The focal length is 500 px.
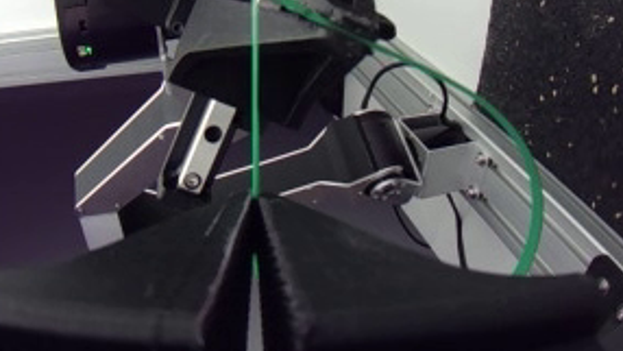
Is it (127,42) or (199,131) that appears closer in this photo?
(199,131)

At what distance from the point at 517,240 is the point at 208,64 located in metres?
0.372

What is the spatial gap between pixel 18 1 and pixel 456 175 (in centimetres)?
66.5

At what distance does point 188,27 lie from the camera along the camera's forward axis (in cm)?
14.6

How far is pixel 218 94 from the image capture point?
15.8cm

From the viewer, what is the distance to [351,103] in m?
0.804

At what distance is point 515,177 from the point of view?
1.378ft

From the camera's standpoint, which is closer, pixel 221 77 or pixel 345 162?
pixel 221 77

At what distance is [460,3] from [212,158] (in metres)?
0.419

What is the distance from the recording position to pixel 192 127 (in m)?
0.181

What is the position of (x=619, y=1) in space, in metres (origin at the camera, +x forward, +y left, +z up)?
(0.289, -0.225, 0.110)

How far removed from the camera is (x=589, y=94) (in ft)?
1.126

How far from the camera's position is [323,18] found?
0.294ft

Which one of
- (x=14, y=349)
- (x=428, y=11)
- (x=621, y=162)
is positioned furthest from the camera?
(x=428, y=11)

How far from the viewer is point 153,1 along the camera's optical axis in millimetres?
173

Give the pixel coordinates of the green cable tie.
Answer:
(255,97)

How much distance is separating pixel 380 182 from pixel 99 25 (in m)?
0.298

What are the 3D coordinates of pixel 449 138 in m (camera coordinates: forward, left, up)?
(0.477, -0.137, 0.033)
